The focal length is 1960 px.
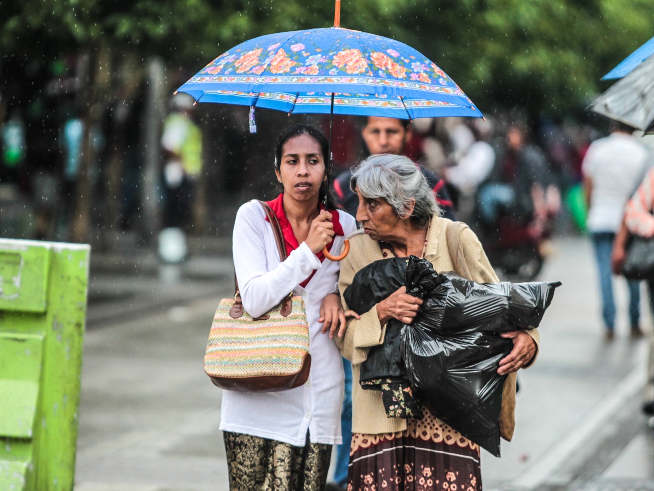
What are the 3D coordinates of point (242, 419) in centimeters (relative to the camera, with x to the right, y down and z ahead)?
(-32, 66, 739)

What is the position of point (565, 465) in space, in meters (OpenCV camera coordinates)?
(1.53, 1.41, 12.56)

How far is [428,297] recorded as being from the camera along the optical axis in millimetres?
7150

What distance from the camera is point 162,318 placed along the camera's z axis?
22885 mm

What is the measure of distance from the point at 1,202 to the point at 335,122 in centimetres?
976

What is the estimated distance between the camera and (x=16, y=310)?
8.77 m

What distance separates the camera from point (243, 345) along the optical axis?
7.16 m

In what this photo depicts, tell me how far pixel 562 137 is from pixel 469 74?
119ft

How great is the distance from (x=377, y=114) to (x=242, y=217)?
1.14 metres

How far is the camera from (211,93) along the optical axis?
792cm

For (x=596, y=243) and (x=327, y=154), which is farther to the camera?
(x=596, y=243)

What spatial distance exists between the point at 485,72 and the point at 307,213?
2136cm

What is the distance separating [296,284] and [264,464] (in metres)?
0.81

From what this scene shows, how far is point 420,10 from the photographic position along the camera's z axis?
25.0 m

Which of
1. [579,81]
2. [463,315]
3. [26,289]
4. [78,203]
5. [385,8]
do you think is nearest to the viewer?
[463,315]

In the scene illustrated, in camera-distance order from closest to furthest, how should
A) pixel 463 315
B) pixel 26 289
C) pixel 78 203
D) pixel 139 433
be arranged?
pixel 463 315
pixel 26 289
pixel 139 433
pixel 78 203

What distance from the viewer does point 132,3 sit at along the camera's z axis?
18.4 meters

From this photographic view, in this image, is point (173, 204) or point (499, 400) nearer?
point (499, 400)

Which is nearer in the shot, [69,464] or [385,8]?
[69,464]

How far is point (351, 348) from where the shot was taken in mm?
7387

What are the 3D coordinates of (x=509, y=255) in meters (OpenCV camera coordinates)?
(2.71, 0.15, 29.05)

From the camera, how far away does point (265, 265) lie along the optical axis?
7413mm

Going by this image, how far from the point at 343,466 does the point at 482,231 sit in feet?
65.1
